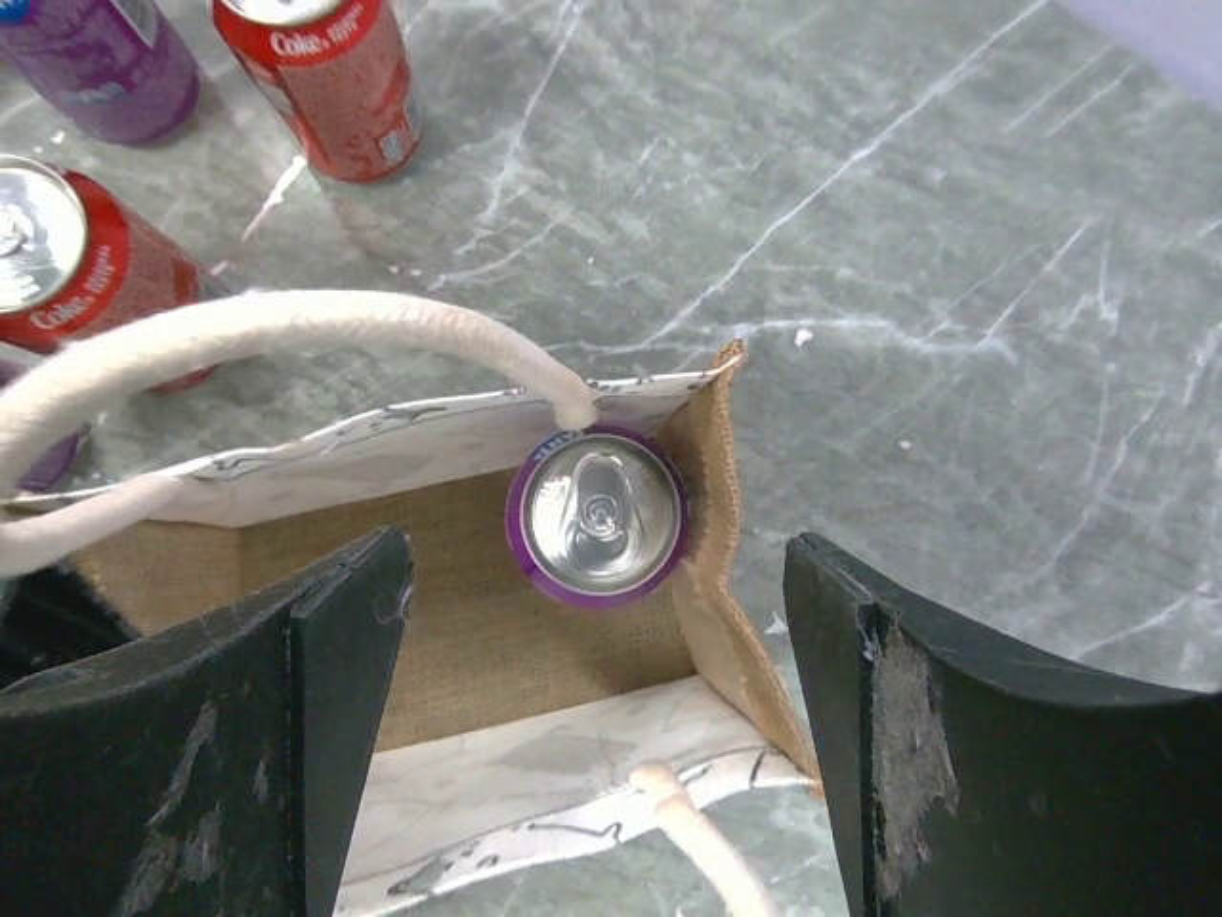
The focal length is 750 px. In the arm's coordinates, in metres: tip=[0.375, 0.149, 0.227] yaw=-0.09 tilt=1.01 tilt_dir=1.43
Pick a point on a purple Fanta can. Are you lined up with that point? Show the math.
Purple Fanta can: pixel (107, 62)
Where the gripper would land if lowered straight down: (590, 542)
Gap right in the picture ≈ -0.199 m
Gap up in the picture ≈ 0.196 m
Picture right, in the arm's axes = (cos(yaw), sin(yaw)) = (cos(-0.09), sin(-0.09)) = (0.996, -0.090)
Picture up, in the arm's axes = (-sin(yaw), cos(yaw)) = (0.090, 0.996)
Move = gap right × picture right + gap up × picture up = -0.199 × (0.996, -0.090) + 0.196 × (0.090, 0.996) = (-0.181, 0.213) m
Target = tip + move = (0.375, 0.149) + (-0.181, 0.213) = (0.194, 0.362) m
Length of the move = √((-0.181)² + 0.213²) = 0.280 m
Lined up (within 0.02 m)? 0.280 ≥ 0.02, so no
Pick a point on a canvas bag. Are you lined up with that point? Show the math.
Canvas bag: pixel (506, 669)
Where the gripper would land if lowered straight down: (590, 542)
Gap right in the picture ≈ -0.035 m
Gap up in the picture ≈ -0.059 m
Picture right, in the arm's axes = (cos(yaw), sin(yaw)) = (cos(-0.09), sin(-0.09)) = (0.996, -0.090)
Picture up, in the arm's axes = (-sin(yaw), cos(yaw)) = (0.090, 0.996)
Move = gap right × picture right + gap up × picture up = -0.035 × (0.996, -0.090) + (-0.059) × (0.090, 0.996) = (-0.040, -0.056) m
Target = tip + move = (0.375, 0.149) + (-0.040, -0.056) = (0.335, 0.093) m
Length of the move = √((-0.040)² + (-0.056)²) = 0.069 m
Lined up (within 0.02 m)? 0.069 ≥ 0.02, so no
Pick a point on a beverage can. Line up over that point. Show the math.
Beverage can: pixel (86, 268)
Where the gripper would land if lowered straight down: (590, 542)
Gap right in the picture ≈ -0.171 m
Gap up in the picture ≈ 0.090 m
Picture right, in the arm's axes = (cos(yaw), sin(yaw)) = (cos(-0.09), sin(-0.09)) = (0.996, -0.090)
Picture up, in the arm's axes = (-sin(yaw), cos(yaw)) = (0.090, 0.996)
Move = gap right × picture right + gap up × picture up = -0.171 × (0.996, -0.090) + 0.090 × (0.090, 0.996) = (-0.162, 0.105) m
Target = tip + move = (0.375, 0.149) + (-0.162, 0.105) = (0.213, 0.254) m
Length of the move = √((-0.162)² + 0.105²) = 0.193 m
Already lined up (within 0.02 m)? 0.193 ≥ 0.02, so no
